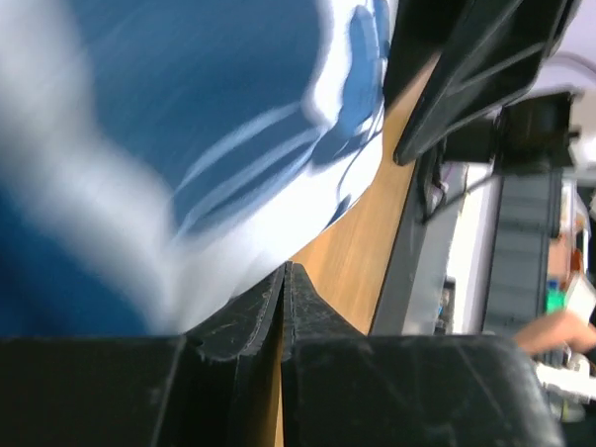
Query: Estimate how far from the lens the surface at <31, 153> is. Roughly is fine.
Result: 7 centimetres
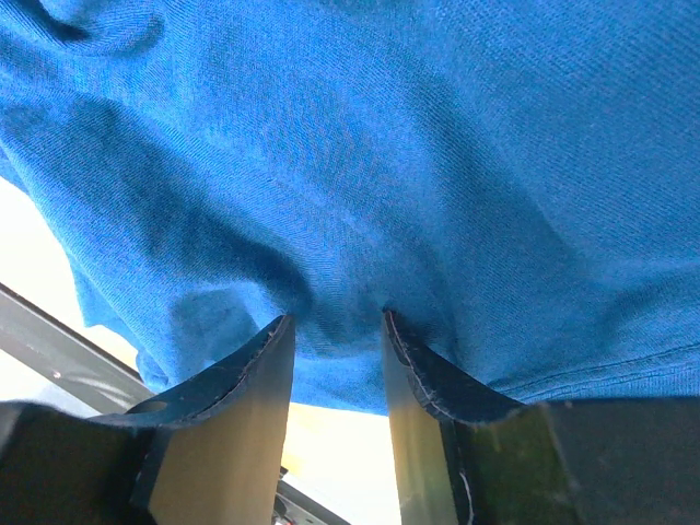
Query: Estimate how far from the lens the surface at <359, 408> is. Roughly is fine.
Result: 18 centimetres
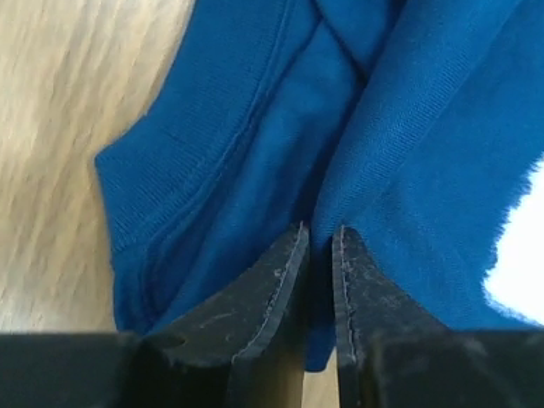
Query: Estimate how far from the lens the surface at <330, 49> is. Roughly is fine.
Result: 14 centimetres
